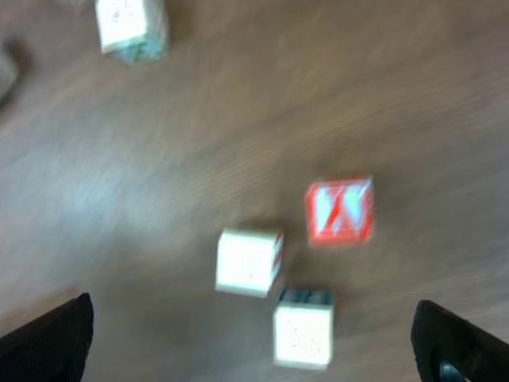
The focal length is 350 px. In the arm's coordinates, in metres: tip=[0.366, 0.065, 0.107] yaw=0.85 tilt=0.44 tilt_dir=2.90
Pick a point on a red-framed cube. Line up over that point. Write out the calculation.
Red-framed cube: pixel (338, 203)
Where the gripper would land: (293, 239)
Error right in the image ≈ 0.026 m
Error up in the image ≈ 0.025 m
Image right, in the arm's axes = (cos(yaw), sin(yaw)) = (cos(0.85), sin(0.85)) = (0.660, 0.751)
Image up, in the arm's axes = (-sin(yaw), cos(yaw)) = (-0.751, 0.660)
Move = error right × image right + error up × image up = 0.026 × (0.660, 0.751) + 0.025 × (-0.751, 0.660) = (-0.002, 0.036) m
Goal = tip + move = (0.366, 0.065) + (-0.002, 0.036) = (0.364, 0.101) m
Length of the move = √((-0.002)² + 0.036²) = 0.036 m
Lined up before moving (within 0.02 m)? 0.036 ≥ 0.02, so no
